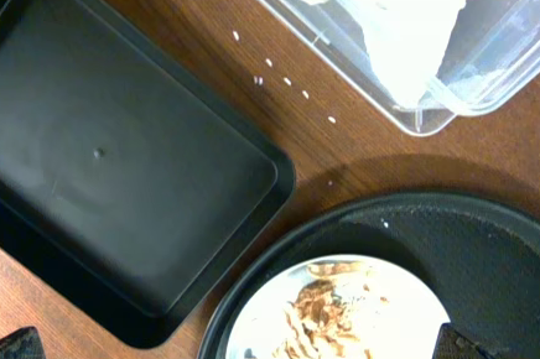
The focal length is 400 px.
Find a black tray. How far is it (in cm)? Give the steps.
Location: (39, 116)
Endpoints: (1, 246), (154, 47)
Size in pixels = sqrt((154 - 1)^2 + (246 - 47)^2) = 251 px
Real size: about 19.4 cm
Distance from the camera = focal length * real size / size in pixels = 400 * 19.4 / 251 = 30.9 cm
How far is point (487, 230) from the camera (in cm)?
32.6
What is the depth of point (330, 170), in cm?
32.6
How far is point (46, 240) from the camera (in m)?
0.335
